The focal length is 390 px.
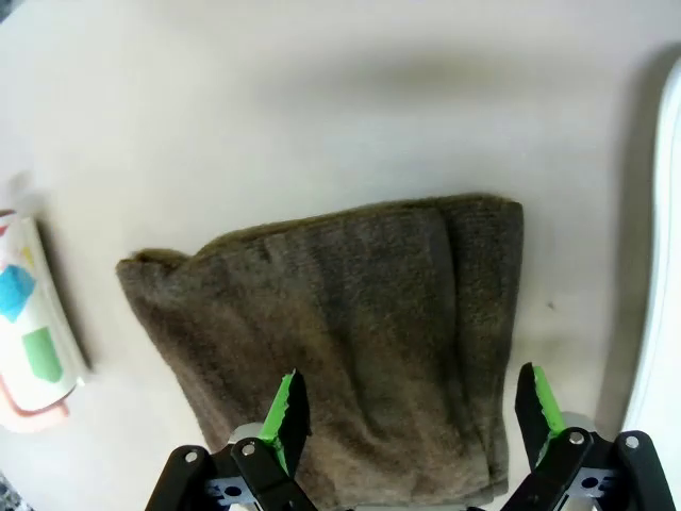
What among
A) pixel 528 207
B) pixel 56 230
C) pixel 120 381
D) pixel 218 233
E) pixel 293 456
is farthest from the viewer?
pixel 120 381

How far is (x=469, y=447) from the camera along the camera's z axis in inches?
5.88

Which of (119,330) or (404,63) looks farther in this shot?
(119,330)

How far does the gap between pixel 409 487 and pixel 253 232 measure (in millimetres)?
137

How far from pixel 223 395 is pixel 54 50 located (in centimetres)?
19.8

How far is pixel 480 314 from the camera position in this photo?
134 mm

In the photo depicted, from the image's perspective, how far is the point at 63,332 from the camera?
0.597 feet

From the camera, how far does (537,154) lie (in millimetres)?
118

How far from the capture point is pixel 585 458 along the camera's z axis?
0.239 feet

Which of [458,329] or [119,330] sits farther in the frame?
[119,330]

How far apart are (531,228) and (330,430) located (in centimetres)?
11.8

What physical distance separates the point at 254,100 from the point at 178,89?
3.5cm

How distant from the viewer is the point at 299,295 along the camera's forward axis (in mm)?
142

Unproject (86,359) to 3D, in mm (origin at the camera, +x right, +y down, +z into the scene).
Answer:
(-155, 57, 203)

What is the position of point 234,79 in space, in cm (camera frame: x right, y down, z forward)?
(-3.8, -7.1, 13.2)

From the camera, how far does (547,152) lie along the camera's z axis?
0.384ft

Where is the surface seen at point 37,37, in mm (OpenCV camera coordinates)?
(-166, -128, 141)

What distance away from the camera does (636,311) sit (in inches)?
4.92

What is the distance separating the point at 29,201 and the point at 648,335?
30.5cm

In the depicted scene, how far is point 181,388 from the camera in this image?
0.563 feet

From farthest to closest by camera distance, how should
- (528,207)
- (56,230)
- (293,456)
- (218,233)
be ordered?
(56,230) → (218,233) → (528,207) → (293,456)

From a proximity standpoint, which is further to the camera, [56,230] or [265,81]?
[56,230]

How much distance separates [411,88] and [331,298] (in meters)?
0.079
